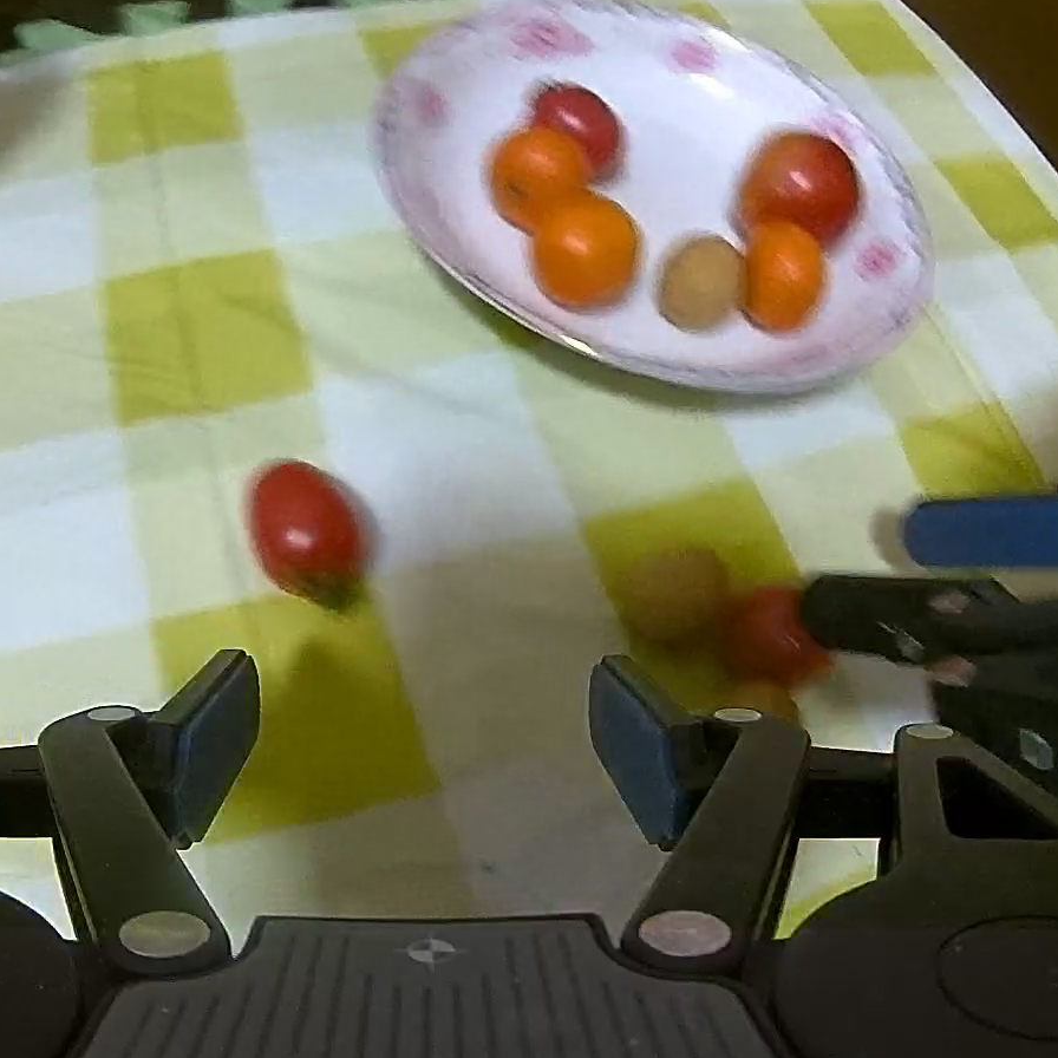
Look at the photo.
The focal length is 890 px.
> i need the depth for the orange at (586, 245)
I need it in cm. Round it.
roughly 24 cm
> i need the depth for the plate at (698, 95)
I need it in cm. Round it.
roughly 31 cm
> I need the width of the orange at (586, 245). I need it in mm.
roughly 31 mm
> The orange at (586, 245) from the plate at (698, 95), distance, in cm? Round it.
roughly 12 cm
